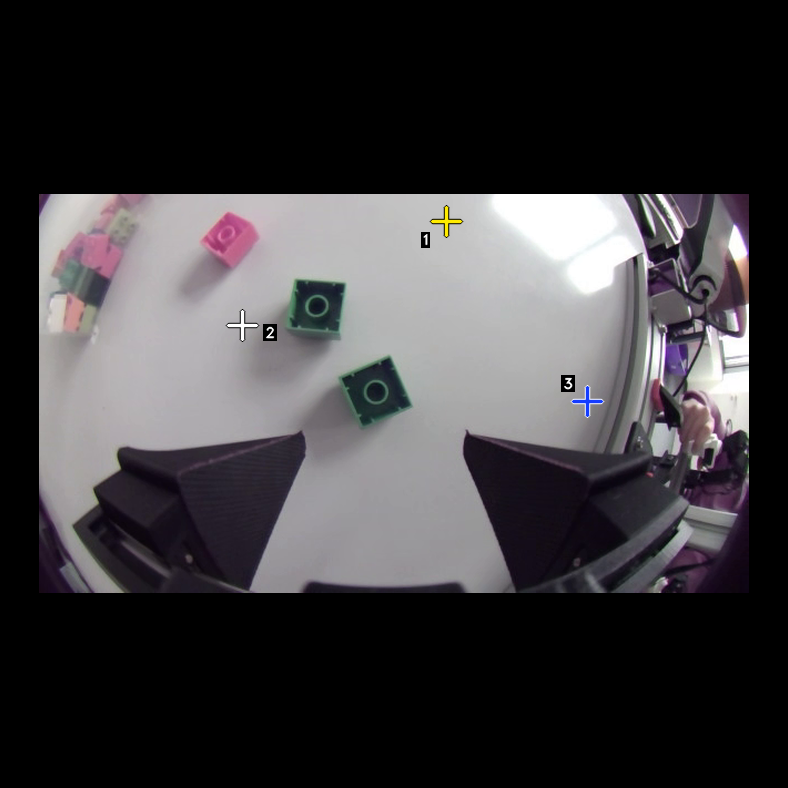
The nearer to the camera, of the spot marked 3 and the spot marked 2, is the spot marked 2.
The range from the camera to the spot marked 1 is 174 mm.
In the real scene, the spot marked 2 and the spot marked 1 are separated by 175 mm, point to point.
